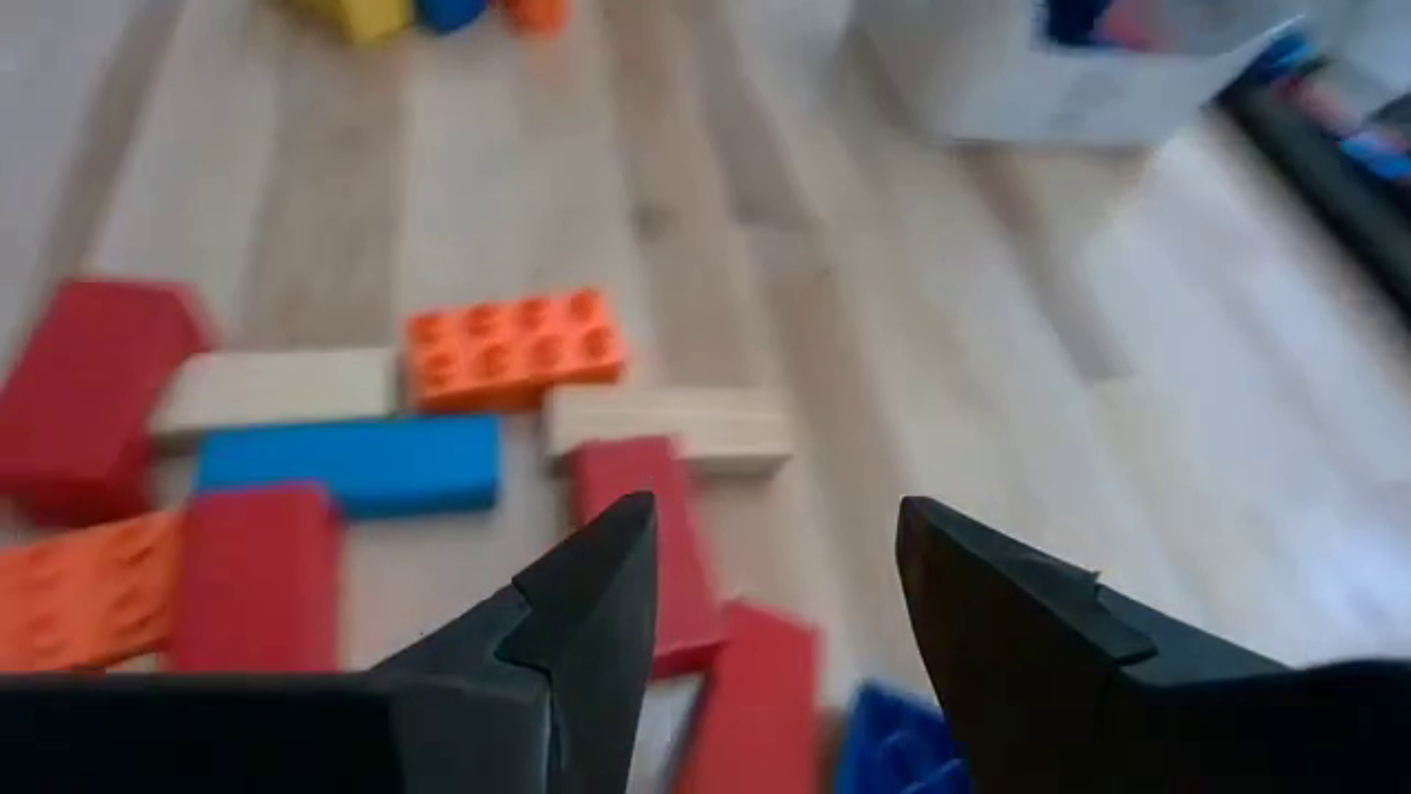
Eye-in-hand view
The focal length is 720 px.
(1) Would the left arm have the shorter reach to the orange block near (492, 351), if arms stood at the photo's left and right edges?
Solution: yes
(2) Because of the blue block near (400, 466), which side of the frame is the risky lane, left or right?
Solution: left
